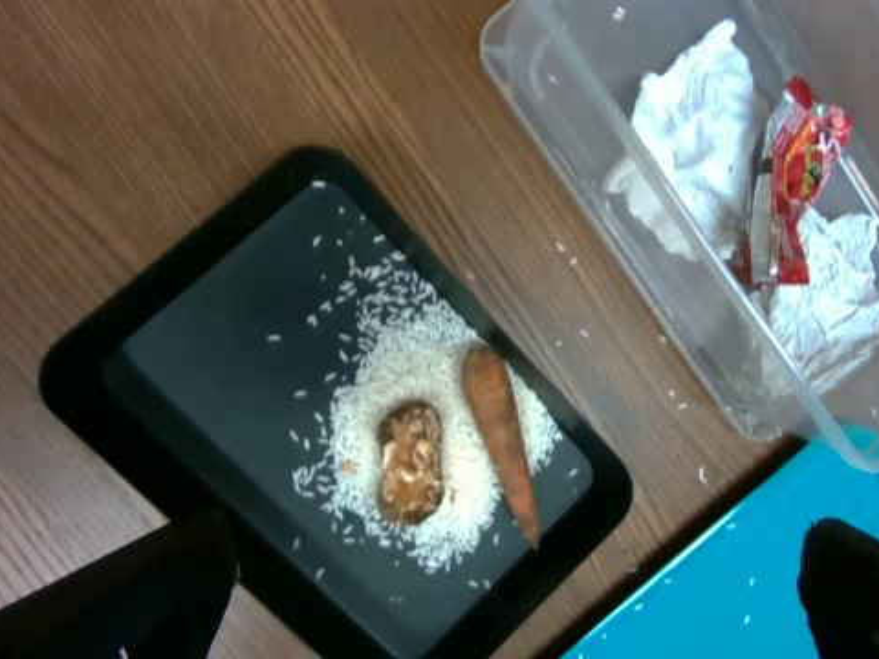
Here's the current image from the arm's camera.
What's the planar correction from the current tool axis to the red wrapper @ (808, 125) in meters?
0.180m right / 0.025m up.
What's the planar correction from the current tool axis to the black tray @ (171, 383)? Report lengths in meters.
0.188m left / 0.093m down.
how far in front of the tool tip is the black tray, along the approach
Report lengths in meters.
0.202m.
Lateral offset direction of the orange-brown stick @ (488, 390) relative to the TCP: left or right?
Left.
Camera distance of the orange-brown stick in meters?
0.329m.
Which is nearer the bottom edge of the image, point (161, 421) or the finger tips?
The finger tips.
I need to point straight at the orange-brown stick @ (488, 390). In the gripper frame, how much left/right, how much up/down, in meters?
0.018m left / 0.102m down.
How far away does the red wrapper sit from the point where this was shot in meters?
0.369m.
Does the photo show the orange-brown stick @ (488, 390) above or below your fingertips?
Above.
